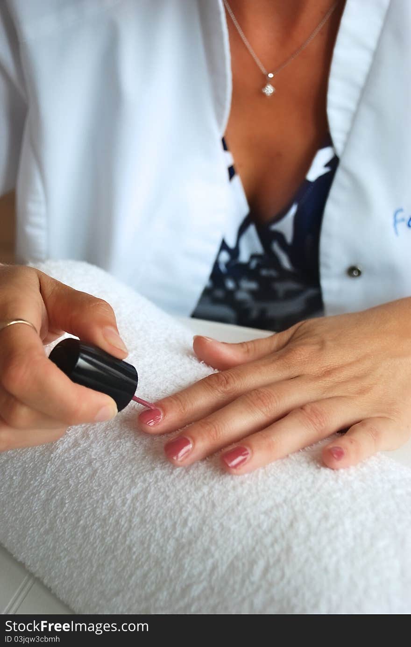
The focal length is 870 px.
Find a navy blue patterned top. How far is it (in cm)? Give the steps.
Location: (273, 258)
Opposite edges: (236, 322), (331, 144)
Size in the image = sqrt((331 - 236)**2 + (322 - 144)**2) = 202 px
Actual size ~ 17.0 cm
Depth = focal length * actual size / size in the image = 870 * 17.0 / 202 = 73.2 cm
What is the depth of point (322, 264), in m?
0.700
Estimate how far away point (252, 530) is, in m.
0.459
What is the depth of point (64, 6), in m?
0.664
